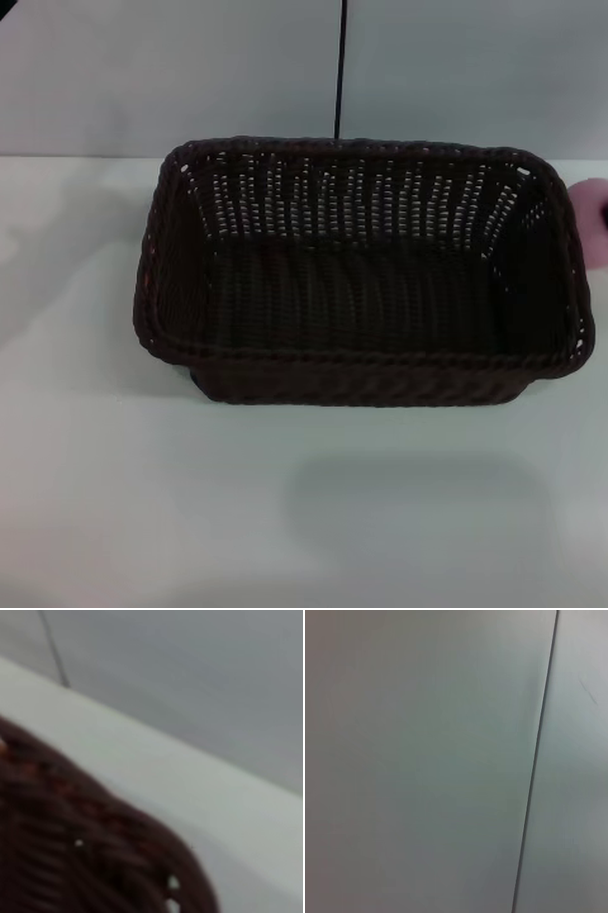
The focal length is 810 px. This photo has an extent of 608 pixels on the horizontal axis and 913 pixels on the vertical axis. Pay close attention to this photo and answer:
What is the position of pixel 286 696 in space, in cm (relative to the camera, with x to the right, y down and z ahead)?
(7.1, -3.4, 42.5)

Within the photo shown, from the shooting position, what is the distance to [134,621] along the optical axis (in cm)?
45.9

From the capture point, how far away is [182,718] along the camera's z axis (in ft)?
1.70

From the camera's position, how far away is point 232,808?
0.51 metres

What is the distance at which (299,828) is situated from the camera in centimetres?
49.6

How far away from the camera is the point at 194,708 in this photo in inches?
19.59

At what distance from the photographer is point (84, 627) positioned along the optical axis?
49.7cm

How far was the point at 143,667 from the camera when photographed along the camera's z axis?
0.49 meters

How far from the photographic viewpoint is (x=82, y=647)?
0.52m

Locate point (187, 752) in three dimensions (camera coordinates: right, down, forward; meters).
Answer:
(0.024, -0.006, 0.544)

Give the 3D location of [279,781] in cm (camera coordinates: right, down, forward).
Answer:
(8.0, 1.3, 50.6)

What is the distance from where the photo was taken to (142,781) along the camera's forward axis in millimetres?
536
